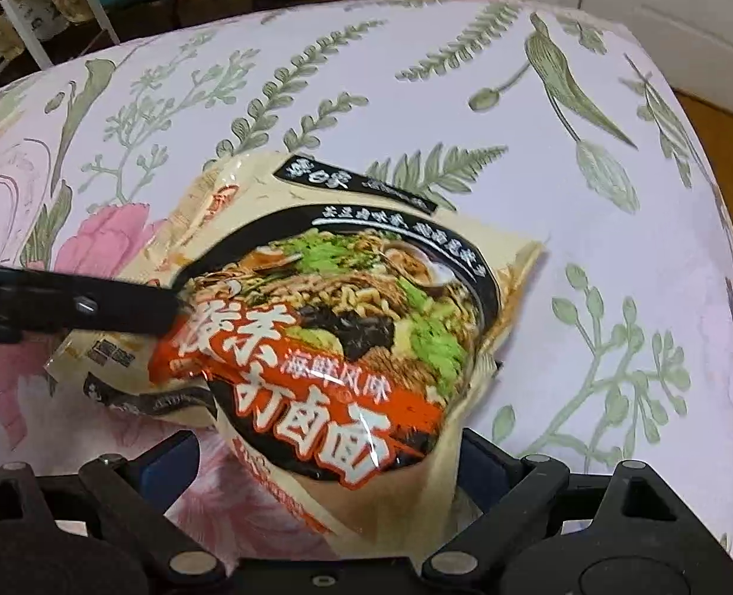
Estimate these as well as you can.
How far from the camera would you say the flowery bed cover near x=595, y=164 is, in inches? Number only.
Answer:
8.7
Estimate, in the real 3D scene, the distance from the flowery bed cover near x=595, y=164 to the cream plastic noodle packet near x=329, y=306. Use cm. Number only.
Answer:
18.8
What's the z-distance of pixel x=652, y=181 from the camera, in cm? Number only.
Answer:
21.5
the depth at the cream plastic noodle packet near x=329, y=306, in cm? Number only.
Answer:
12.9
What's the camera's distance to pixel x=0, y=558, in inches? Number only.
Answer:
1.6
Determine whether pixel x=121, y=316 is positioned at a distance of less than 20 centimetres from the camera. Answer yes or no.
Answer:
Yes
